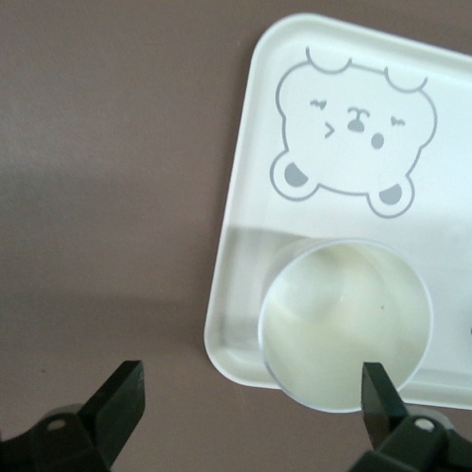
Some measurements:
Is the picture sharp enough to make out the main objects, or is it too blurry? It is a little soft, but the main objects are clear enough to make out.
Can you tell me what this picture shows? A white cup sits on a pale tray decorated with a grey cartoon bear face, on a brown surface, with two black gripper fingers at the bottom edge.
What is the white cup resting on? The cup is resting on a white tray.
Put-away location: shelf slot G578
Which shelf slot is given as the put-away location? The put-away location is shelf slot G578.
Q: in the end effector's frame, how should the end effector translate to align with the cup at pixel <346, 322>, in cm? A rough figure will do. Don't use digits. five centimetres to the right, zero centimetres up
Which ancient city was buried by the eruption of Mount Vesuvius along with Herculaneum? Pompeii
